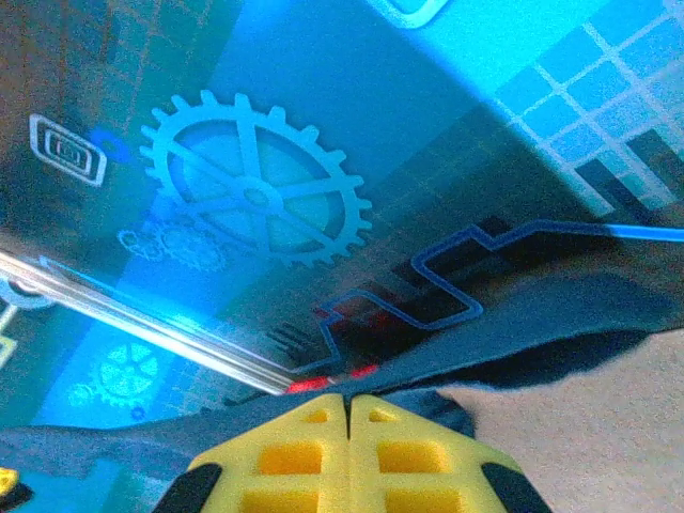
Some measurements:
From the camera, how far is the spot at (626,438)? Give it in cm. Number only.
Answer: 49.3
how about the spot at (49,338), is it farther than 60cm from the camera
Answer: Yes
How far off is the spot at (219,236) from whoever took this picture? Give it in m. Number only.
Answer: 0.607
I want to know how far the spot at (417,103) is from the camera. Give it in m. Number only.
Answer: 0.351
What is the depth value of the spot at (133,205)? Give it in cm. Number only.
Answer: 59.4
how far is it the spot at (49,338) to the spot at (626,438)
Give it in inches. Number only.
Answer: 39.8
